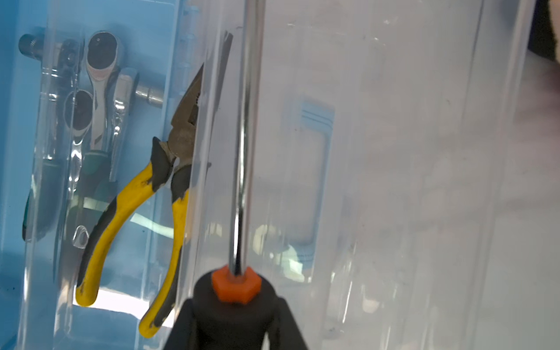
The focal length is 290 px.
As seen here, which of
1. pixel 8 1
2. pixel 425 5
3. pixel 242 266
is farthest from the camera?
pixel 425 5

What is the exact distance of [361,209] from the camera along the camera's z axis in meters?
0.267

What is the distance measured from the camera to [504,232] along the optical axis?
0.290 metres

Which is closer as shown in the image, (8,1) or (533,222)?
(8,1)

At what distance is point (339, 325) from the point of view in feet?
0.904

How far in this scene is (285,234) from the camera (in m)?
0.258

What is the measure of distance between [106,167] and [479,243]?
1.052 ft

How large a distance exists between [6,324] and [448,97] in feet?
1.282

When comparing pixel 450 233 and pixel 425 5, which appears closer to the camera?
pixel 425 5

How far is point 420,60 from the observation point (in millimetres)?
260

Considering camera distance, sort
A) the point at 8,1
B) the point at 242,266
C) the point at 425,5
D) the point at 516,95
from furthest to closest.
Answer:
the point at 516,95, the point at 425,5, the point at 8,1, the point at 242,266

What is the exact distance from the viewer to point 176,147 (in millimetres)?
152

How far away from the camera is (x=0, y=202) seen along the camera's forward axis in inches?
8.32

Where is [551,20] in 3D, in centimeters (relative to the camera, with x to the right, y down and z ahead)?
(16.9, -9.3, 21.2)

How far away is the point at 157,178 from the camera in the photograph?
5.93 inches

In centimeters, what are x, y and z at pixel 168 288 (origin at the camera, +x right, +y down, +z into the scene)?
(-6.2, 5.8, 15.8)

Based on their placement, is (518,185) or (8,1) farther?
(518,185)

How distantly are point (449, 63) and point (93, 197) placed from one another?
31.3 cm

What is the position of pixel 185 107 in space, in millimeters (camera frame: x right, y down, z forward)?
(-52, -35, 153)

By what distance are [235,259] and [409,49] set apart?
241 mm

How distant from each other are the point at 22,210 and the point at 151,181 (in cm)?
16.1

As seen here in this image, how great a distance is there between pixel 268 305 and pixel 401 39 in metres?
0.242

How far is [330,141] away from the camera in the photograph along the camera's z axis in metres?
0.255
